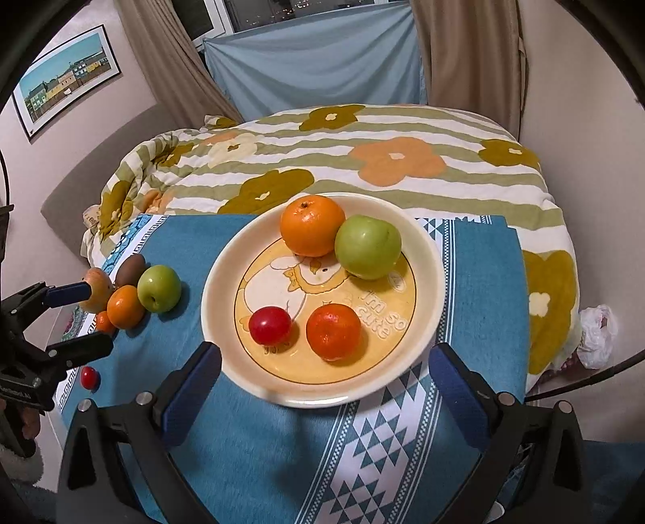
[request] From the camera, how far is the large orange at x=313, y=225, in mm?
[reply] 204 mm
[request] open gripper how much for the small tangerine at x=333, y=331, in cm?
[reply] 3.9 cm
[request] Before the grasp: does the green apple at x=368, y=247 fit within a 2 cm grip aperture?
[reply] no
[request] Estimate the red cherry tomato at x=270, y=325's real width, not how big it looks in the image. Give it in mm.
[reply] 33 mm
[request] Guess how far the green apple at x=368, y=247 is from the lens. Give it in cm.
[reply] 17.9 cm
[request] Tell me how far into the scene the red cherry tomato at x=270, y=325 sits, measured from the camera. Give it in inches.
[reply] 7.0 in
